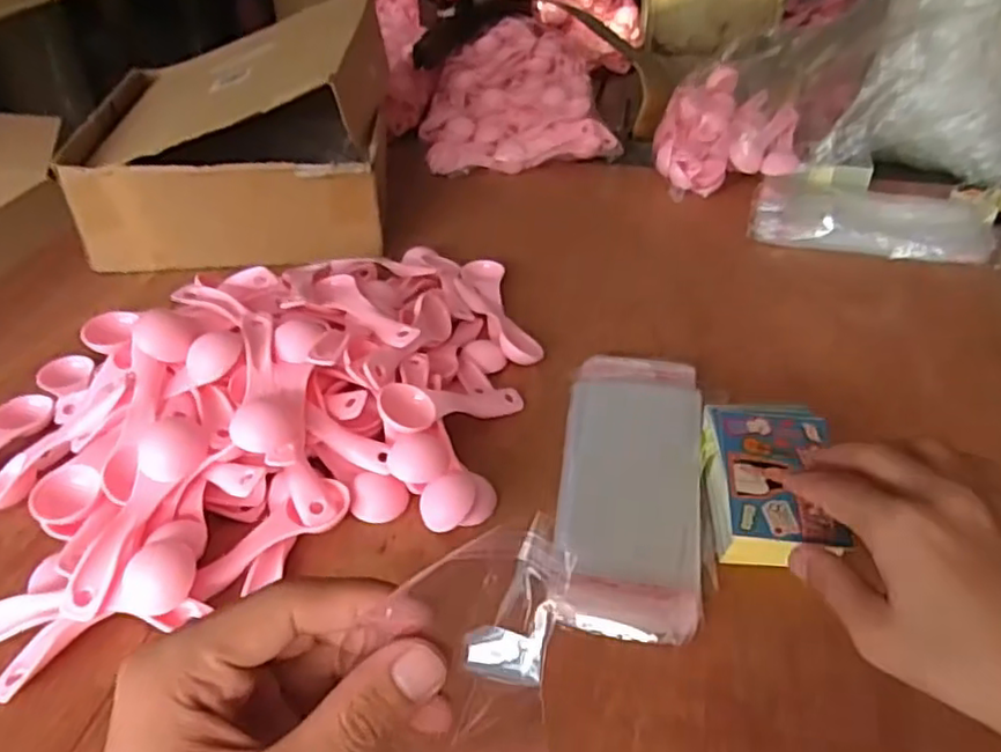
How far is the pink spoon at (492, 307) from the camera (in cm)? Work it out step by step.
Edge pixels: (474, 260), (525, 366)
Actual size parallel to the image plane ~ 9.5 cm
Size in pixels = sqrt((525 - 474)**2 + (366 - 260)**2) = 118 px
Focal length ~ 750 px
Depth = focal length * actual size / size in pixels = 750 * 9.5 / 118 = 60.4 cm
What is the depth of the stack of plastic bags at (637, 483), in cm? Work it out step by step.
Edge pixels: (628, 358), (628, 640)
Actual size parallel to the image plane ~ 17.4 cm
Size in pixels = 640 - 358 = 282 px
Depth = focal length * actual size / size in pixels = 750 * 17.4 / 282 = 46.3 cm
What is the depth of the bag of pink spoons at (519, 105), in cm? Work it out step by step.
Edge pixels: (417, 134), (615, 135)
Actual size parallel to the image plane ~ 25.0 cm
Size in pixels = sqrt((615 - 417)**2 + (135 - 134)**2) = 198 px
Depth = focal length * actual size / size in pixels = 750 * 25.0 / 198 = 94.7 cm
